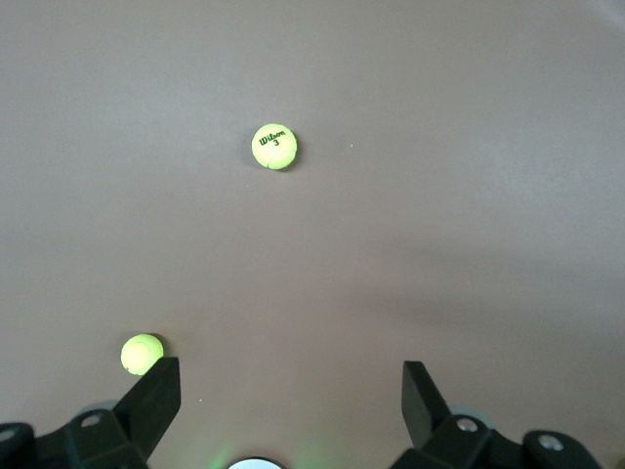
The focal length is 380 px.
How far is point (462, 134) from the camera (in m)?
0.615
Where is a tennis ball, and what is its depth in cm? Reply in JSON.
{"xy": [274, 144], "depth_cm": 56.4}
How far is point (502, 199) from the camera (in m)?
0.629
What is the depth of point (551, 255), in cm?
64.1
